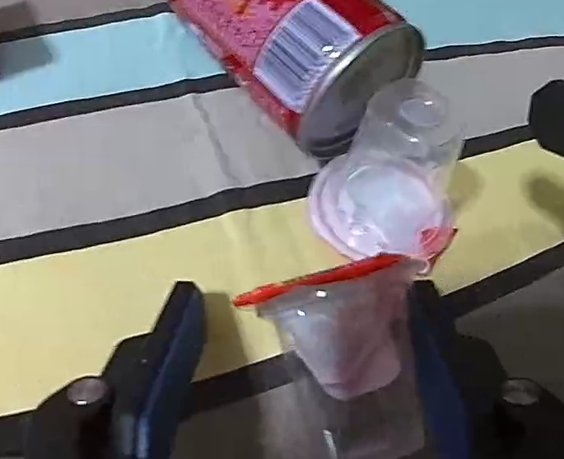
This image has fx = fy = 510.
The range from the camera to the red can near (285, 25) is 0.130 meters.
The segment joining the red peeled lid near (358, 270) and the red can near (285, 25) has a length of 0.070 meters.
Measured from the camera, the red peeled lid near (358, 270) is 0.107 meters away.
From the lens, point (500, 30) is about 0.222 meters away.
